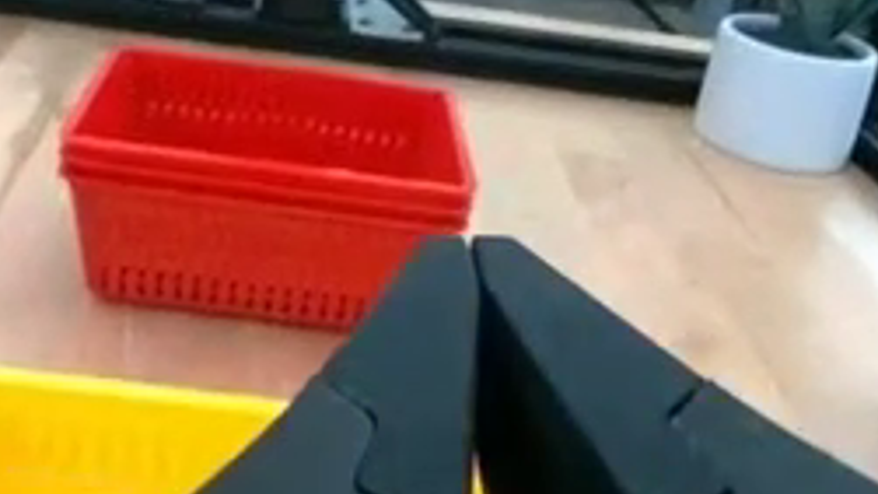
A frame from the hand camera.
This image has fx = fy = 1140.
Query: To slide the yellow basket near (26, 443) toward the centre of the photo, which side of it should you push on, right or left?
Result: Left.
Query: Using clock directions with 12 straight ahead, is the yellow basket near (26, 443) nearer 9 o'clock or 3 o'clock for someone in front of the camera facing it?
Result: 3 o'clock.
